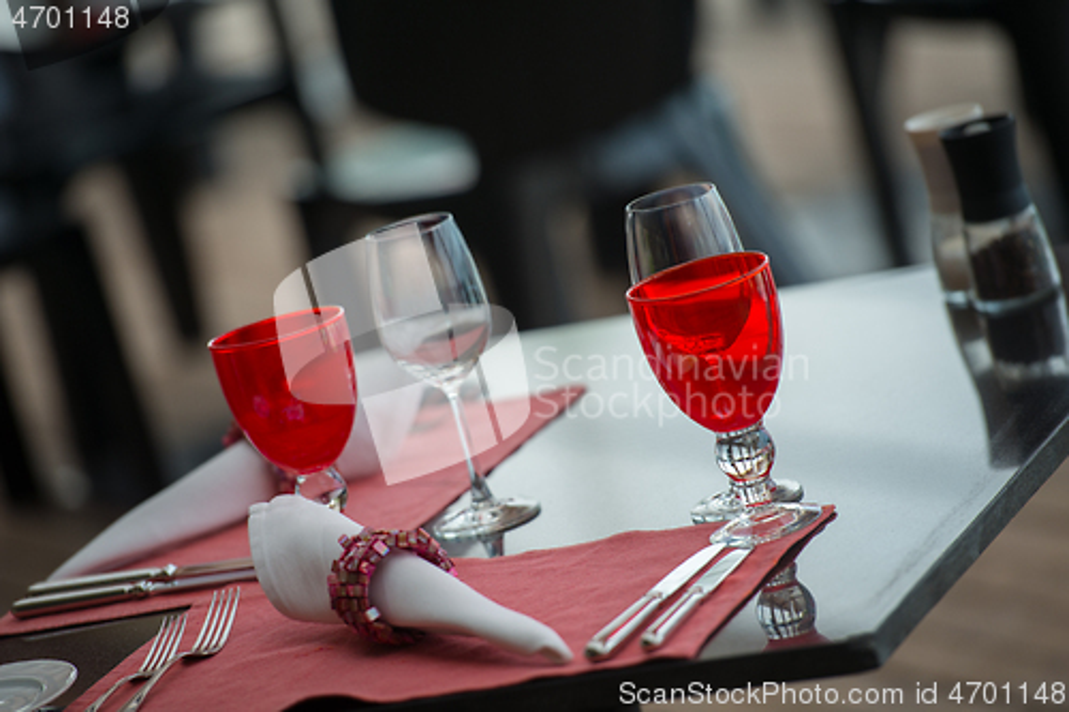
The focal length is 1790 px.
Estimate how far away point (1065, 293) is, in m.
1.224
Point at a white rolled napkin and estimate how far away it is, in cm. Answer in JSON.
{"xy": [242, 480], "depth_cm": 117.5}
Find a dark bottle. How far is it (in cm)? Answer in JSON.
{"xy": [999, 219], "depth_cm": 120.3}
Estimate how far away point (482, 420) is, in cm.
125.9
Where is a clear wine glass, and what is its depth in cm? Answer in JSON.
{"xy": [683, 244], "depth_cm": 99.8}
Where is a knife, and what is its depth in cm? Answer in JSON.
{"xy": [120, 593], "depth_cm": 108.0}
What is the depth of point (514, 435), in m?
1.221
